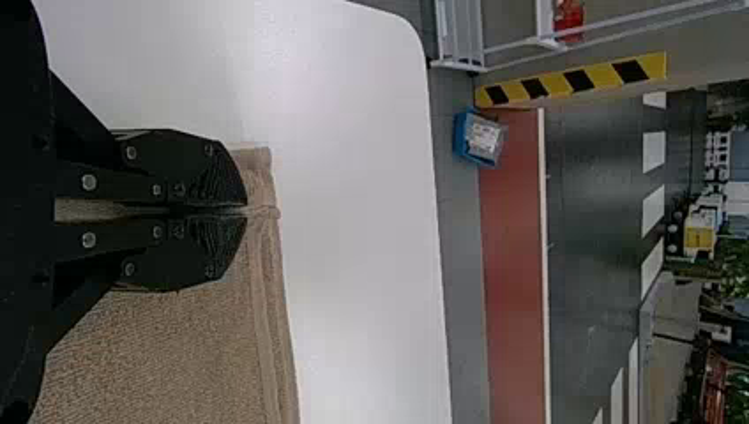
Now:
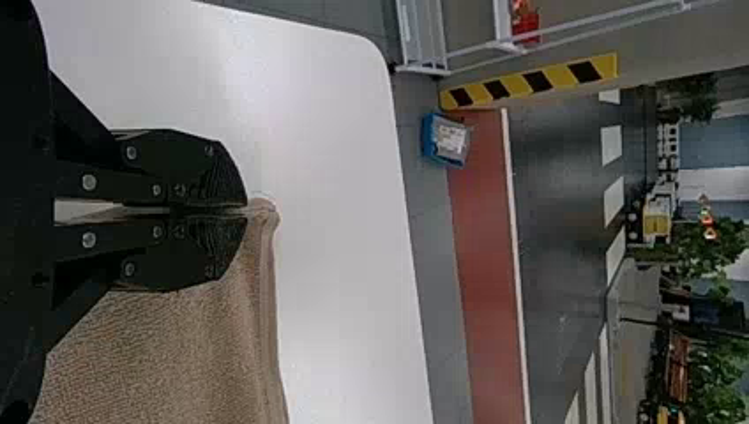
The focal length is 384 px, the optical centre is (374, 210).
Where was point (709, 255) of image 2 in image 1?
out of view
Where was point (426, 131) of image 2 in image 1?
[459, 129]
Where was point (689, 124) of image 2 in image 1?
[743, 133]
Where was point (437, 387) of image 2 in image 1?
[455, 389]
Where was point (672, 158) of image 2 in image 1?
[720, 168]
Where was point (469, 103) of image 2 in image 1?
[504, 101]
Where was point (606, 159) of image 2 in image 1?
[648, 166]
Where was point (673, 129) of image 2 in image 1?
[724, 138]
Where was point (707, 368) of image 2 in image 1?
[747, 394]
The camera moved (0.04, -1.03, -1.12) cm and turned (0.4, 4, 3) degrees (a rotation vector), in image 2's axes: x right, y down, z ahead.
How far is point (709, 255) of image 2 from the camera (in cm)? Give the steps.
Match in image 1: out of view, so can't triangulate
Estimated depth ~ 693.1 cm
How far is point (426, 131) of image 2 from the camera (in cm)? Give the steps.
Match in image 1: (459, 129)
Lens distortion: small
Without the rotation = (459, 129) rotated by (-0.4, -4, -3) degrees = (427, 129)
Shift in y = 129 - 131 = -2 px, too small to triangulate
Estimated depth ~ 185.9 cm
